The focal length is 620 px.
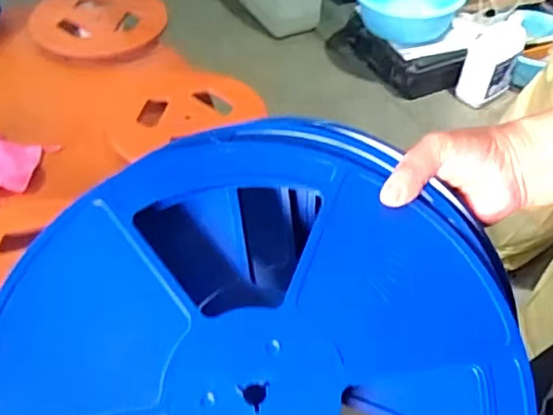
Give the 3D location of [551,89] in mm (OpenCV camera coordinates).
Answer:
(614, -264, 1355)

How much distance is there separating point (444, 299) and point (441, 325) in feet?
0.055

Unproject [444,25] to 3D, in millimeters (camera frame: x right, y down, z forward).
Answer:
(518, -560, 1882)

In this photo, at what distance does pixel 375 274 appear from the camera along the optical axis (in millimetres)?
384

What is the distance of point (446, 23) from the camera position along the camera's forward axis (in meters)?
1.883

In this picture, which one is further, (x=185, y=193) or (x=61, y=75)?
(x=61, y=75)

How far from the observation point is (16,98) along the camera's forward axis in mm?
1109

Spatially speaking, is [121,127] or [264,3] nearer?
[121,127]

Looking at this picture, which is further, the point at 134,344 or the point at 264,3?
the point at 264,3

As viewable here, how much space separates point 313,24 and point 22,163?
1.411 meters

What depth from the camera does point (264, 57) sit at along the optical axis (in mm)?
2062

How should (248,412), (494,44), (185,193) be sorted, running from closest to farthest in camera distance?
(248,412) → (185,193) → (494,44)

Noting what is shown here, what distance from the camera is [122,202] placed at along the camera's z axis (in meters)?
0.401

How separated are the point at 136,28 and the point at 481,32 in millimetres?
1136

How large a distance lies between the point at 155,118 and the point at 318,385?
32.18 inches

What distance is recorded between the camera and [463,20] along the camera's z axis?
6.314 feet

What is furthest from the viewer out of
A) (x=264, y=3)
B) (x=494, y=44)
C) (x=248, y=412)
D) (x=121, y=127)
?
(x=264, y=3)

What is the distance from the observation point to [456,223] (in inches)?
16.09

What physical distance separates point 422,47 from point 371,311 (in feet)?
5.340

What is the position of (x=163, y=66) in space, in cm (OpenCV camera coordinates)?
(-20.8, -26.1, 115.7)

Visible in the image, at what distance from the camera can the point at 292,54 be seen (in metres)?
2.100

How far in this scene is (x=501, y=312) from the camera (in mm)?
382

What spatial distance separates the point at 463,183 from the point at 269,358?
180mm
